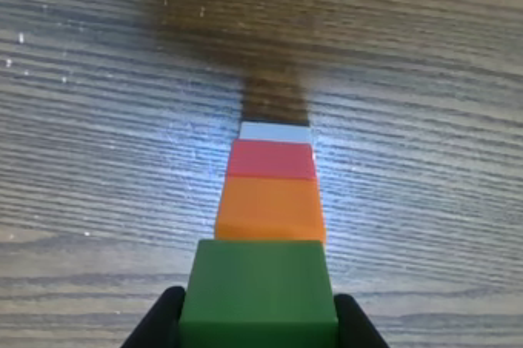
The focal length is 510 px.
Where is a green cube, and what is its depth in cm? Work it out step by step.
Location: (260, 314)
Edges: (180, 337), (336, 337)
Size in pixels = 336 - 180 = 156 px
Physical size ≈ 2.6 cm
Distance from the camera = focal length * physical size / size in pixels = 510 * 2.6 / 156 = 8.5 cm
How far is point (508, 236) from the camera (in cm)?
20.2
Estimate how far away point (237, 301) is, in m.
0.09
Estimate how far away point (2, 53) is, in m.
0.18
